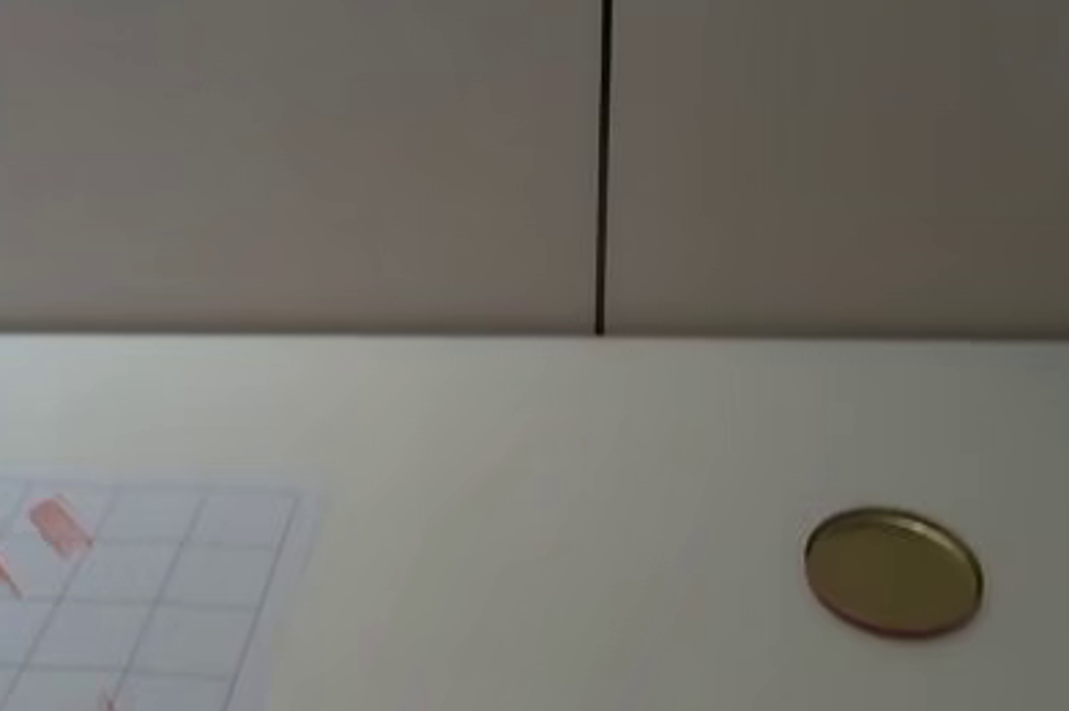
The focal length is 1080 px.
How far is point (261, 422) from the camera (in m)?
0.469
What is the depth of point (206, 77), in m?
0.459
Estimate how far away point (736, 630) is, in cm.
38.7
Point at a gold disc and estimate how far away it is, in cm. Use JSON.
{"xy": [895, 572], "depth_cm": 40.1}
